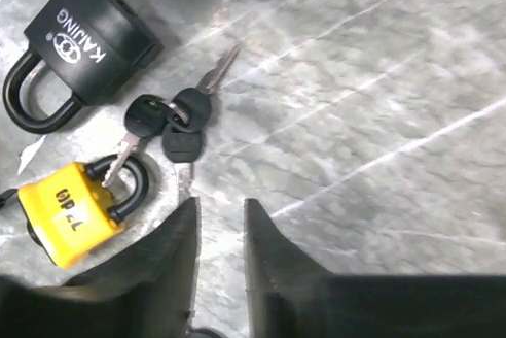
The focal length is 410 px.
Could you tell me whether the black padlock located at 92,40 would fit into a gap 4 inches wide? (yes/no)
Answer:
yes
Depth estimate for the black padlock located at 92,40, please. Report lengths in inches.
Answer:
Its depth is about 7.8 inches.
Looking at this photo, what's the depth of the black-headed key located at 181,146 (inches)?
Answer:
Roughly 8.6 inches from the viewpoint.
